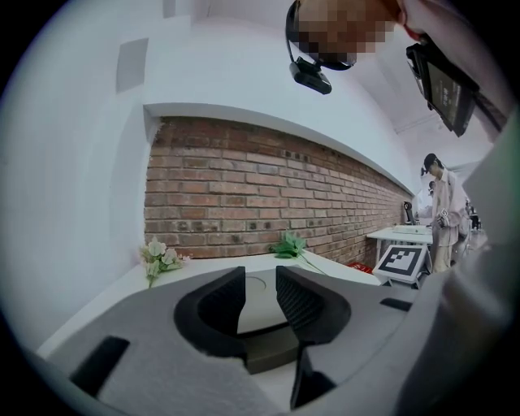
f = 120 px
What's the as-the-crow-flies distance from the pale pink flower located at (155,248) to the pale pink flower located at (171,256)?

Approx. 0.061 m.

